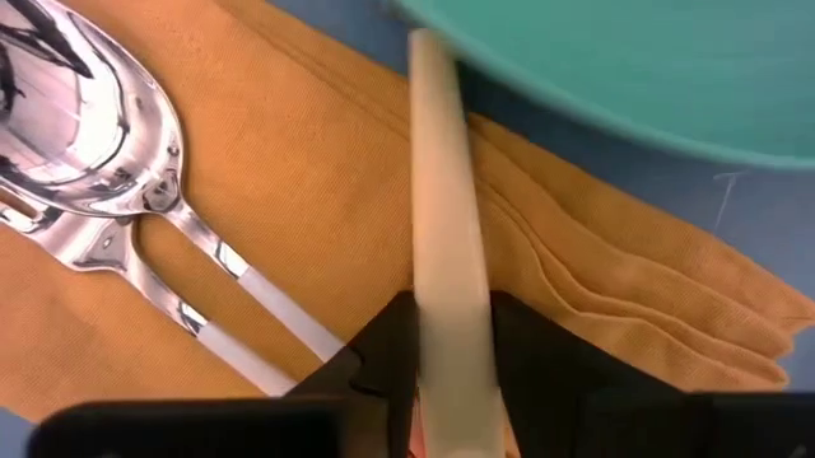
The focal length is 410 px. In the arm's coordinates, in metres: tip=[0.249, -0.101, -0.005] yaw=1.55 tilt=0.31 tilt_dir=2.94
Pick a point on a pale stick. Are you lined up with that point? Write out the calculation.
Pale stick: pixel (445, 191)
Spot straight below the gripper: (449, 305)
Gap right in the image: about -0.003 m
Gap up in the image: about 0.029 m
Image right, in the arm's axes = (cos(yaw), sin(yaw)) = (cos(1.55), sin(1.55)) = (0.021, 1.000)
Image up, in the arm's axes = (-sin(yaw), cos(yaw)) = (-1.000, 0.021)
Move = gap right * image right + gap up * image up = -0.003 * (0.021, 1.000) + 0.029 * (-1.000, 0.021) = (-0.029, -0.002) m
Goal = tip + move = (0.249, -0.101) + (-0.029, -0.002) = (0.220, -0.103) m
Length of the move = sqrt((-0.029)^2 + (-0.002)^2) = 0.029 m
Lined up (within 0.02 m)? 0.029 >= 0.02, so no
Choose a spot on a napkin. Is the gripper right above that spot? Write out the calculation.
Napkin: pixel (320, 191)
Spot straight below the gripper: (449, 305)
Gap right in the image: about -0.033 m
Gap up in the image: about 0.029 m
Image right, in the arm's axes = (cos(yaw), sin(yaw)) = (cos(1.55), sin(1.55)) = (0.021, 1.000)
Image up, in the arm's axes = (-sin(yaw), cos(yaw)) = (-1.000, 0.021)
Move = gap right * image right + gap up * image up = -0.033 * (0.021, 1.000) + 0.029 * (-1.000, 0.021) = (-0.030, -0.032) m
Goal = tip + move = (0.249, -0.101) + (-0.030, -0.032) = (0.219, -0.133) m
Length of the move = sqrt((-0.030)^2 + (-0.032)^2) = 0.044 m
Lined up (within 0.02 m)? 0.044 >= 0.02, so no
